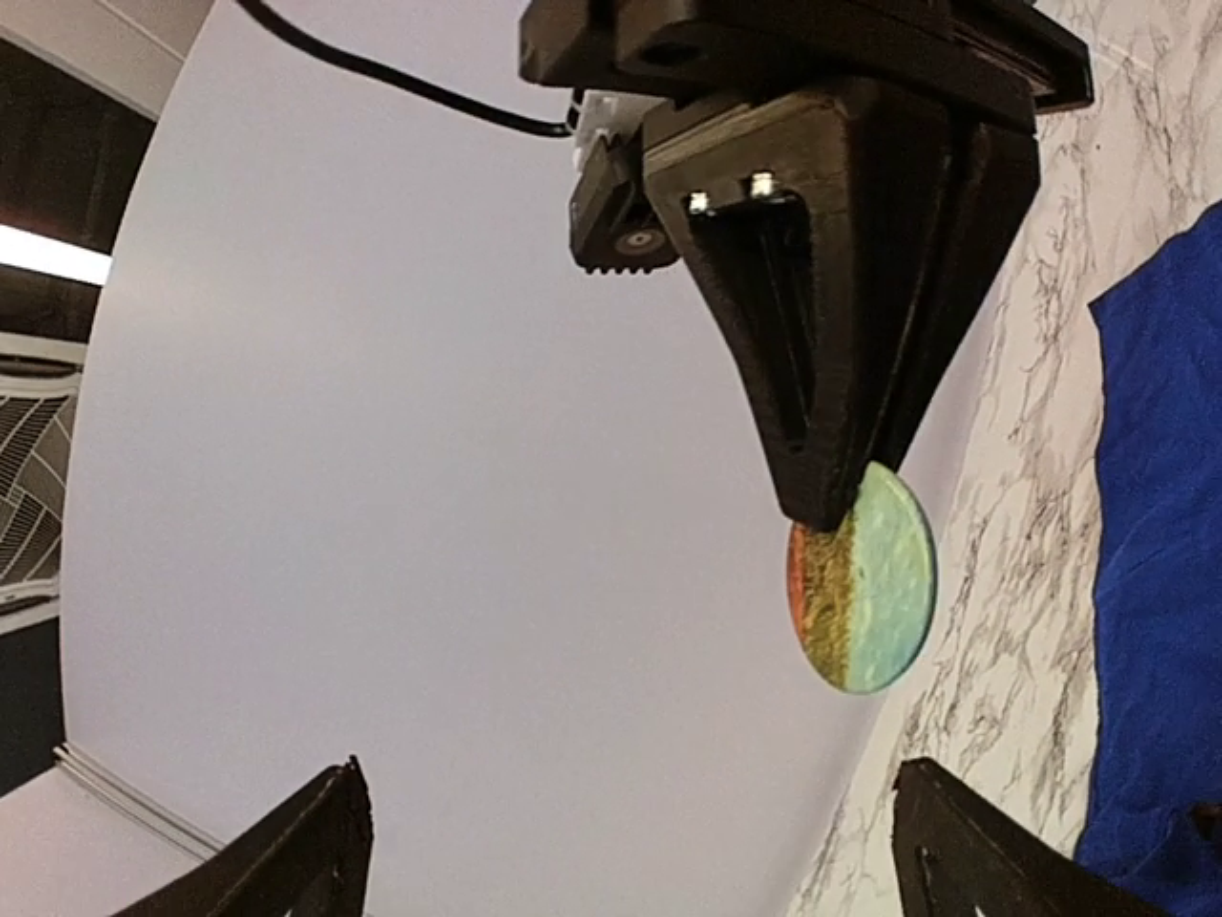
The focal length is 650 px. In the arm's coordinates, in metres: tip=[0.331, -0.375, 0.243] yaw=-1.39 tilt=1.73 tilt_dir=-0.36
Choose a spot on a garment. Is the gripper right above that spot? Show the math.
Garment: at (1148, 316)
Where the gripper would land: right of the picture
Error right in the picture: about 0.239 m, after correcting for the viewing angle (in raw pixels, the point is left of the landing spot)
Error up in the picture: about 0.163 m
Picture right, in the arm's axes = (cos(yaw), sin(yaw)) = (cos(-1.39), sin(-1.39)) = (0.180, -0.984)
Picture up, in the arm's axes = (-sin(yaw), cos(yaw)) = (0.984, 0.180)
Move = error right * picture right + error up * picture up = 0.239 * (0.180, -0.984) + 0.163 * (0.984, 0.180) = (0.203, -0.206) m
Goal = tip + move = (0.331, -0.375) + (0.203, -0.206) = (0.534, -0.581) m
Length of the move = sqrt(0.203^2 + (-0.206)^2) = 0.289 m
Lined up (within 0.02 m)? 0.289 >= 0.02, so no
